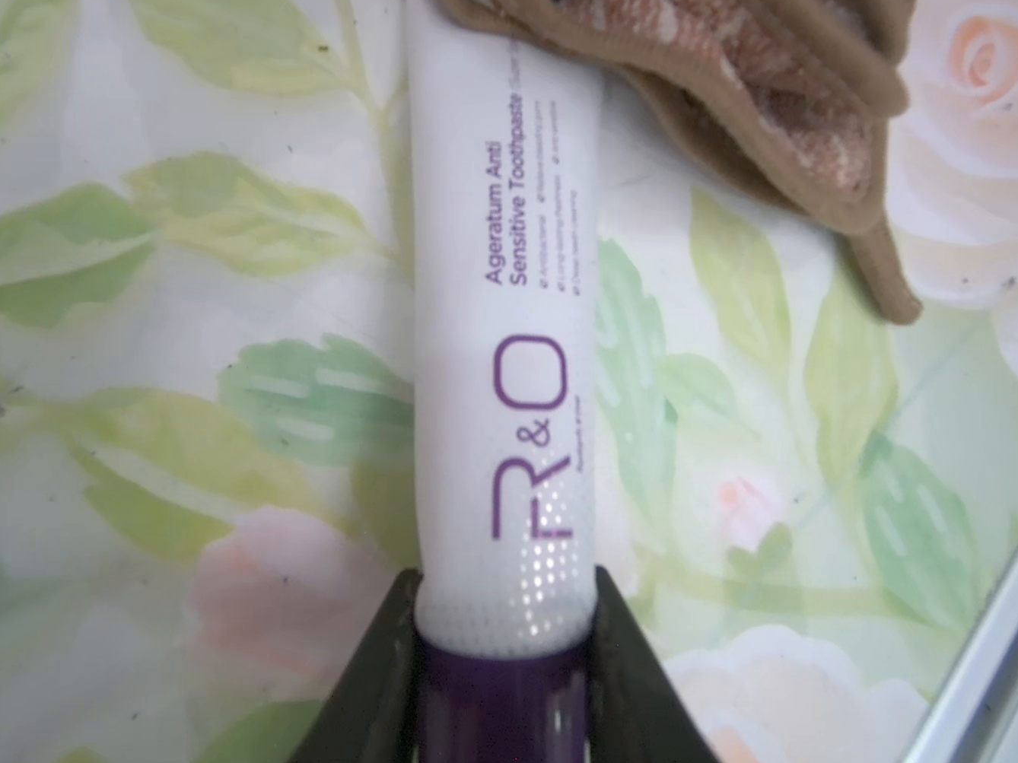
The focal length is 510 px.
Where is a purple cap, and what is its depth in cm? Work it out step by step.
Pixel: (500, 713)
Opposite edges: (418, 710), (587, 713)
Apparent size = sqrt((587 - 418)**2 + (713 - 710)**2) = 169 px
Actual size ~ 2.5 cm
Depth = focal length * actual size / apparent size = 510 * 2.5 / 169 = 7.5 cm
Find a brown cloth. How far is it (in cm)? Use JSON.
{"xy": [748, 13], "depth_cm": 10.0}
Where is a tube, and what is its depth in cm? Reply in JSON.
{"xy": [504, 105], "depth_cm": 9.8}
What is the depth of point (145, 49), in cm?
9.8
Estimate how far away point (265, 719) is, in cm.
9.1
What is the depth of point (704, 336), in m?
0.115
